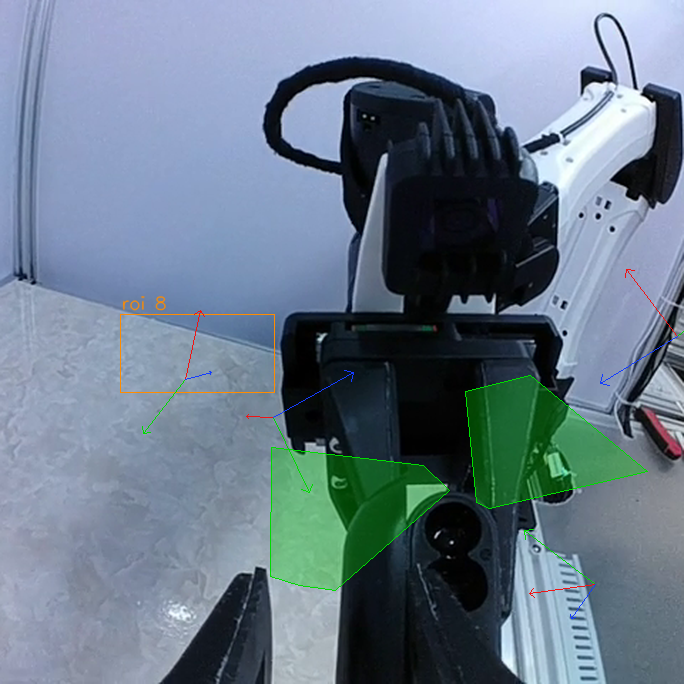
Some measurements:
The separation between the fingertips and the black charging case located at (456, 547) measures 0.030 metres.
